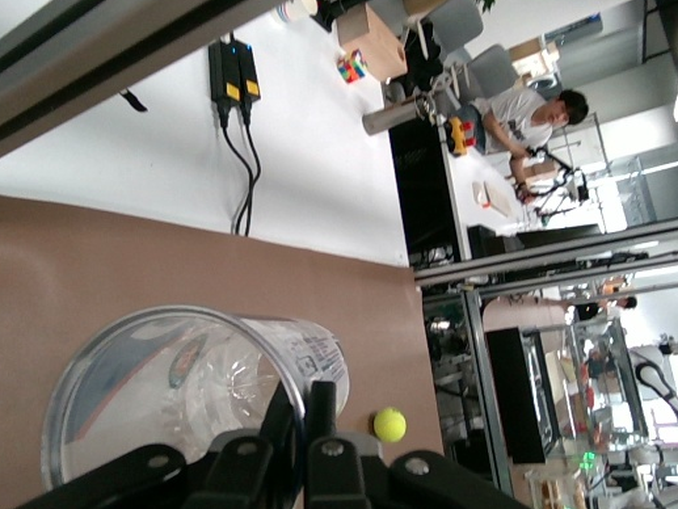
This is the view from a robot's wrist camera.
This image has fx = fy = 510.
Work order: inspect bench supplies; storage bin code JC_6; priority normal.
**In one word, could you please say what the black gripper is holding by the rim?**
Container

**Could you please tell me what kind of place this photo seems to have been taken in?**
A robotics lab or workshop

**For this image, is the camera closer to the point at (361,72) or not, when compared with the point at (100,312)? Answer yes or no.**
No.

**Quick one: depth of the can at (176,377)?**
188 mm.

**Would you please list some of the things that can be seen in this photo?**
A clear plastic container, a yellow-green ball, black adapters with cables, a colorful puzzle cube, a cardboard box, chairs and a person are in view.

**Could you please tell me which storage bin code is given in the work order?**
JC_6

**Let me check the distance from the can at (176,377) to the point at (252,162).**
755 mm.

